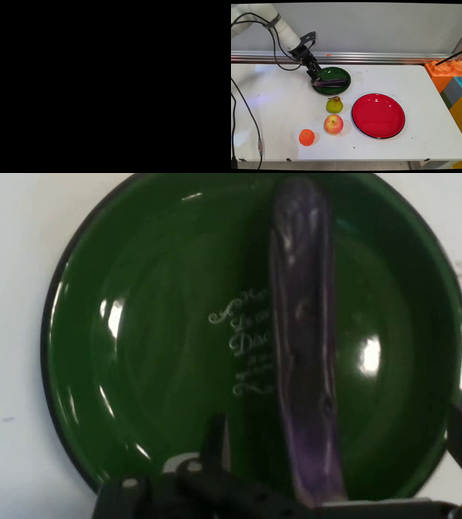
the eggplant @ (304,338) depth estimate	247 mm
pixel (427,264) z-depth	265 mm
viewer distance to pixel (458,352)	256 mm
